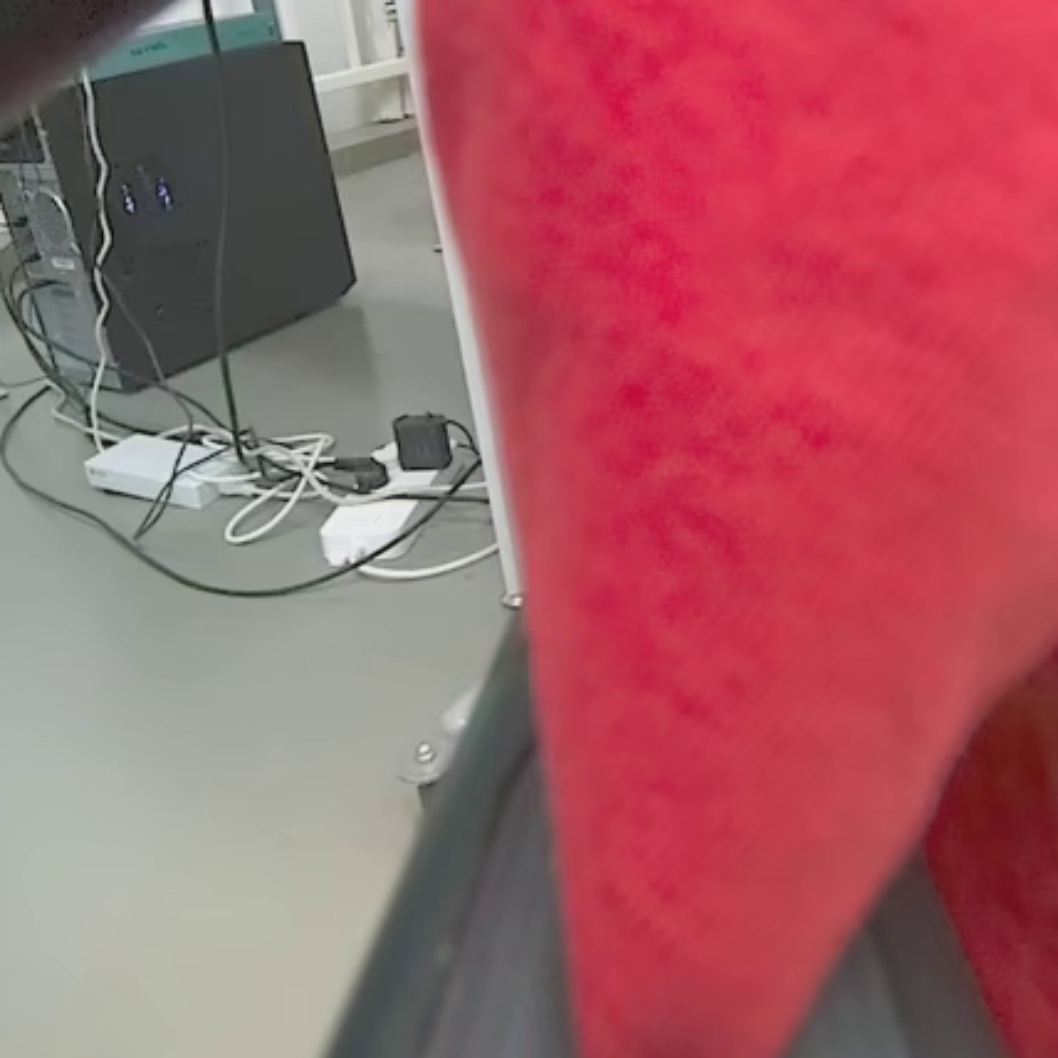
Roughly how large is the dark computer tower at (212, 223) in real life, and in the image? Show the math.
Actual span ≈ 48.1 cm
Edges: (162, 62), (249, 338)
Apparent span = √((249 − 162)² + (338 − 62)²) = 289 px
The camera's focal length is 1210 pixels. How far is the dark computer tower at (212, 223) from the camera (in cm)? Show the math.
Distance from the camera = focal length × actual span ÷ apparent span = 1210 × 48.1 ÷ 289 = 201.4 cm
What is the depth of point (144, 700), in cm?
109.3
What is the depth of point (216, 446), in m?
1.560
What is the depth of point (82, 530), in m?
1.436
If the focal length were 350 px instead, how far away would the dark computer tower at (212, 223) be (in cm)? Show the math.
Distance from the camera = focal length × actual span ÷ apparent span = 350 × 48.1 ÷ 289 = 58.3 cm
